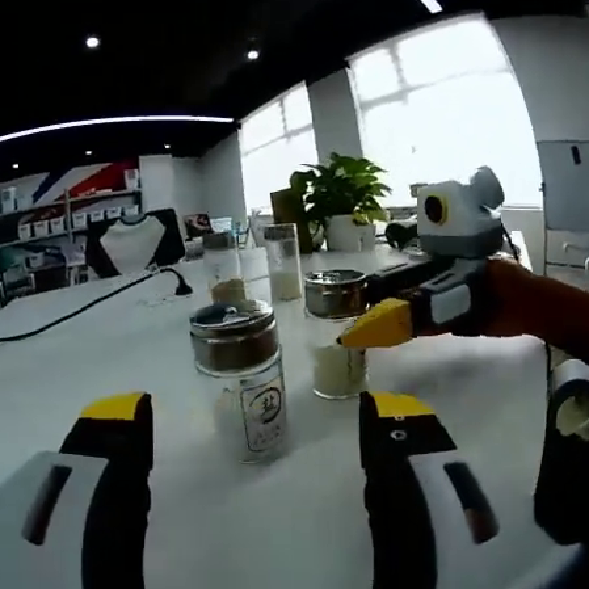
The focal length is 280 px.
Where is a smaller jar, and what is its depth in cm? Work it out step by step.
Pixel: (221, 259)
Endpoints: (206, 270), (240, 264)
Span in the image = sqrt((240 - 206)**2 + (270 - 264)**2) = 35 px
Real span ~ 4.9 cm
Depth = focal length * real span / span in the image = 280 * 4.9 / 35 = 39.2 cm
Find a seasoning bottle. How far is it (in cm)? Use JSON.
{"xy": [236, 346], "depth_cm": 11.7}
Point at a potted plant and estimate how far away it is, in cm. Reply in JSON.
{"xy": [341, 190], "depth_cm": 92.4}
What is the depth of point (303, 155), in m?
3.180
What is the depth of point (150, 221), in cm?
118.2
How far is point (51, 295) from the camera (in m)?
0.723
